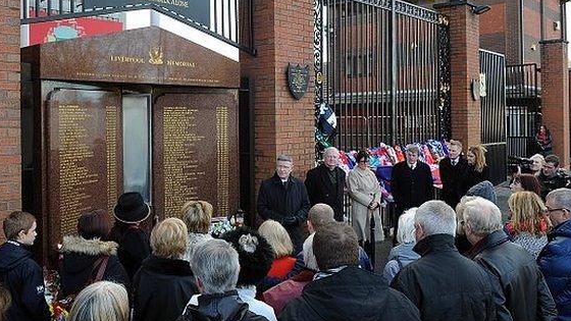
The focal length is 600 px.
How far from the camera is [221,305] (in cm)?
244

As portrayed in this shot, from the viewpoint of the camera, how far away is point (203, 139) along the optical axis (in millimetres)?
6880

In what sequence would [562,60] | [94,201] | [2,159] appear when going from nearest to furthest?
[2,159] < [94,201] < [562,60]

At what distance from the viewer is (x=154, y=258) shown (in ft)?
11.5

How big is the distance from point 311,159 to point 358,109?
227 cm

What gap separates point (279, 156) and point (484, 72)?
8.38 meters

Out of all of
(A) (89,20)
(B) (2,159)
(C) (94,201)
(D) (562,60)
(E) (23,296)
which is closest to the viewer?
(E) (23,296)

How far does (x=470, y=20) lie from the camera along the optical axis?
41.0 feet

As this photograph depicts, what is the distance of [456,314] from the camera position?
2.92 m

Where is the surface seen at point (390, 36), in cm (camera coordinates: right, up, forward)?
(188, 224, 1074)

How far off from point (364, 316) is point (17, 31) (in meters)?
4.10

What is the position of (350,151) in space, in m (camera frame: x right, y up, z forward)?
(1.06, 0.15, 9.74)

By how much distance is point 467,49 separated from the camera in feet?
40.4

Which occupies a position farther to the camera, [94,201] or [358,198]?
[358,198]

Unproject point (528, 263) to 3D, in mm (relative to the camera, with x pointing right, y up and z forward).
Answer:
(1422, -602, 3474)

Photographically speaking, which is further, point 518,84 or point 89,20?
point 518,84

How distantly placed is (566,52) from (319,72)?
1424 cm

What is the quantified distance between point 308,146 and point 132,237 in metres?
3.96

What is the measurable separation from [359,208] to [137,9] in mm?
3899

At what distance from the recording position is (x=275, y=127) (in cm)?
753

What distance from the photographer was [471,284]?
295 cm

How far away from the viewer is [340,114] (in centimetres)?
944
